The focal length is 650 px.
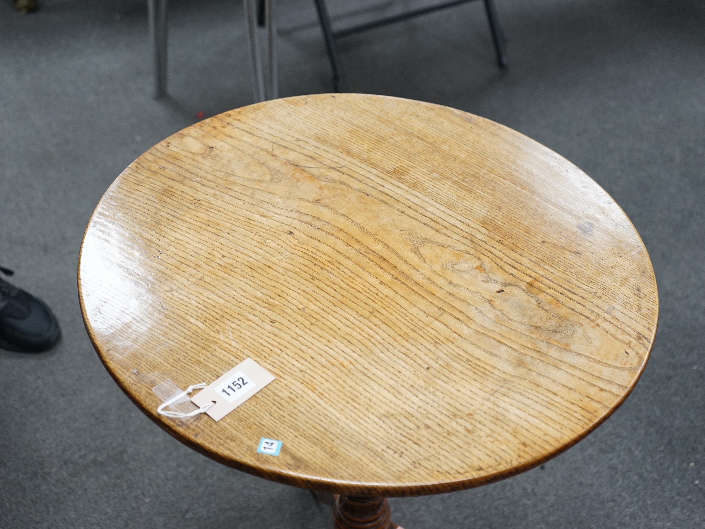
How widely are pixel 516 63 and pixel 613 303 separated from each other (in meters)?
1.81

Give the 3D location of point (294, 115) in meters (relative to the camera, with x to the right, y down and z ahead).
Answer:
(-0.10, -0.25, 1.07)

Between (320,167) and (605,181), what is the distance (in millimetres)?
1289

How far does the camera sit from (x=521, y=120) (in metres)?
2.17

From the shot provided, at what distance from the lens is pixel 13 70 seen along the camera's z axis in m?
2.27

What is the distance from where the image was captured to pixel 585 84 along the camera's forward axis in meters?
2.33

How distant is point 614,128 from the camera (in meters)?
2.15

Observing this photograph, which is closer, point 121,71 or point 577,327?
point 577,327

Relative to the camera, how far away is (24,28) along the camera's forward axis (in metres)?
2.46

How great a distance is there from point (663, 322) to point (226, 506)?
1.12 metres

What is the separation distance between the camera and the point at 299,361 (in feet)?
2.42

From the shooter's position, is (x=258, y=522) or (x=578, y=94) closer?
(x=258, y=522)

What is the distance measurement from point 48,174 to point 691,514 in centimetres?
185

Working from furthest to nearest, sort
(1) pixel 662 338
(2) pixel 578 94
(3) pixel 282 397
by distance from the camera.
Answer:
(2) pixel 578 94, (1) pixel 662 338, (3) pixel 282 397

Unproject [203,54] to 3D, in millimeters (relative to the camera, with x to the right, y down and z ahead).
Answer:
(-551, -776, 2392)

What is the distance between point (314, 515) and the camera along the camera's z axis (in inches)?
48.9

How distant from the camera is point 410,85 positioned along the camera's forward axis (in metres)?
2.29

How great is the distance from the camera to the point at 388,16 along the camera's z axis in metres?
2.60

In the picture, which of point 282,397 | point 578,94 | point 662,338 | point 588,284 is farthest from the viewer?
point 578,94

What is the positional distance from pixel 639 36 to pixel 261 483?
2.26m

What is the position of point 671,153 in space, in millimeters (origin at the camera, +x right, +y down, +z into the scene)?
(1021, -355, 2069)

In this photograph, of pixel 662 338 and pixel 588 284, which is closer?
pixel 588 284

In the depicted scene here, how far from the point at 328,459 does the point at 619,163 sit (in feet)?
5.61
